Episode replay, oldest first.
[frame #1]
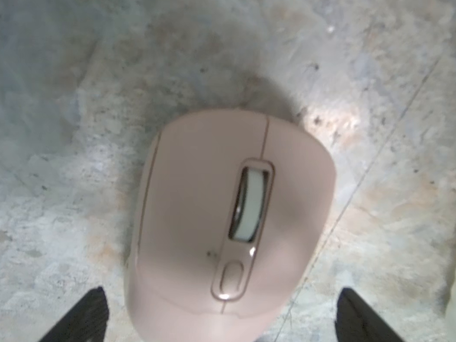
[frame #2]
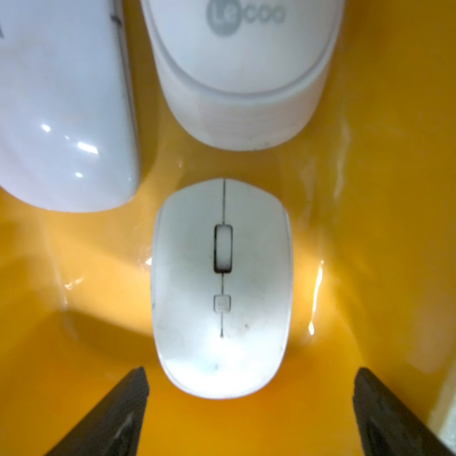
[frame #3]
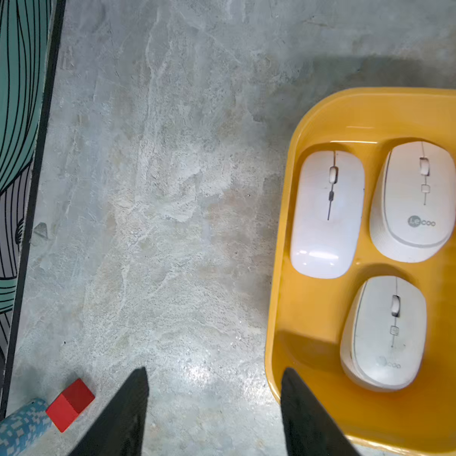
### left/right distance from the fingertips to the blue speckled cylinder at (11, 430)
left 22.0 centimeters

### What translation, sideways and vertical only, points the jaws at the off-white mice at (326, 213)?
right 9.8 centimeters / up 0.2 centimeters

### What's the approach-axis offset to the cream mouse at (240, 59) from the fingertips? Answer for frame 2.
2.3 centimeters

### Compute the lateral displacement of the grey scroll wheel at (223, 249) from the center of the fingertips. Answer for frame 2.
left 1.0 centimeters

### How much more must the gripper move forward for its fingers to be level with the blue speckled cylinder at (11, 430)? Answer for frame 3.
9.5 centimeters

